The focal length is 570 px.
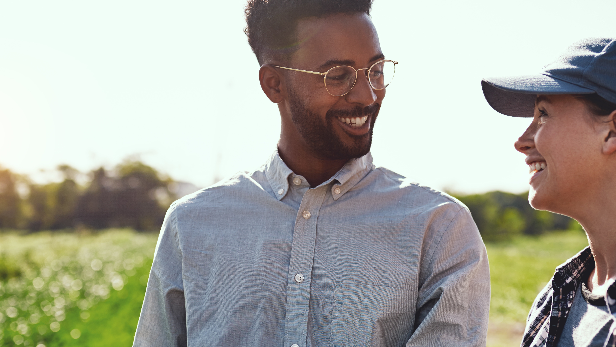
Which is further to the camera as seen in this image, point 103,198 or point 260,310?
point 103,198

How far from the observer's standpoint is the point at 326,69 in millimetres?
2150

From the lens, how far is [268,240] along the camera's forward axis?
2033 mm

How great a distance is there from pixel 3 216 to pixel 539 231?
5568 centimetres

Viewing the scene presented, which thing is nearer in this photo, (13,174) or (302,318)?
(302,318)

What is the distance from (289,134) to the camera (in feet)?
7.66

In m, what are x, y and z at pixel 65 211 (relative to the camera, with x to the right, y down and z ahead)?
(-24.52, 3.92, 59.13)

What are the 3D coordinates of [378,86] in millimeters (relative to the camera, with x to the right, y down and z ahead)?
(273, -330, 2183)

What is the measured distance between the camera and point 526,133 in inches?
78.1

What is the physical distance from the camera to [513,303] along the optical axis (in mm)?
18141

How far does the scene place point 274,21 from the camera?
236cm

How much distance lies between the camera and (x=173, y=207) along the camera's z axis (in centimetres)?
223

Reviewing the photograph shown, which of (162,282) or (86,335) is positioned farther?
(86,335)

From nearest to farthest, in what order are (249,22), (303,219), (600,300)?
(600,300) < (303,219) < (249,22)

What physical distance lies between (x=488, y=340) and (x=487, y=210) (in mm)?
45058

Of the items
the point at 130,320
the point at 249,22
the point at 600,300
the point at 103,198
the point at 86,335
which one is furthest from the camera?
the point at 103,198

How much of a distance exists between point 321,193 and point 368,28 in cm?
66

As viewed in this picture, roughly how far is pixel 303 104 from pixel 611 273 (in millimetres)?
1230

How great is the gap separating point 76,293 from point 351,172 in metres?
10.9

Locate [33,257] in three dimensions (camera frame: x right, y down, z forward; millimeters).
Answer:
(-12023, 3703, 25581)

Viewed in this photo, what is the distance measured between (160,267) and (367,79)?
1.05 metres

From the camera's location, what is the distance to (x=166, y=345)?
6.83ft

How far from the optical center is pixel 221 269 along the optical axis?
6.64 ft
